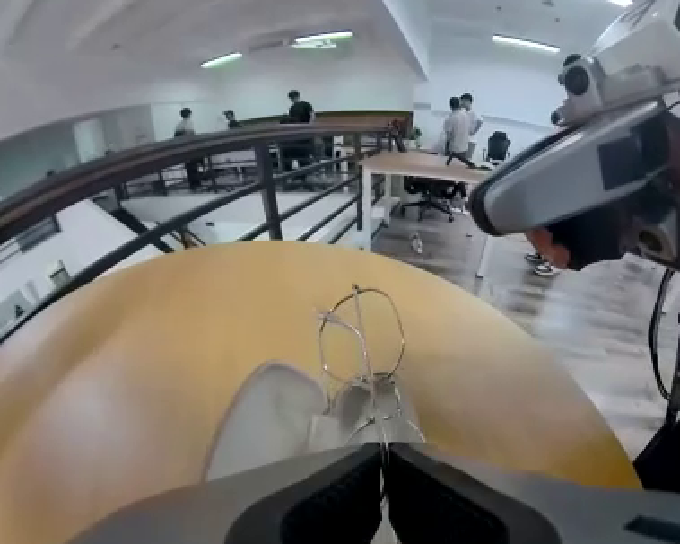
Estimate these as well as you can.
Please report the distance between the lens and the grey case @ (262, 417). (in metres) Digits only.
0.190
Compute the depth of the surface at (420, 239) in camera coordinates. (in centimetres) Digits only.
252.5
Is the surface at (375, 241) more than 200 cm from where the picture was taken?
Yep.
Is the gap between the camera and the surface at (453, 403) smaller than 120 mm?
Nope.
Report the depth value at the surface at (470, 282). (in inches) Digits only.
72.4
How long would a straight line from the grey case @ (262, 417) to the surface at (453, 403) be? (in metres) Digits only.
0.176
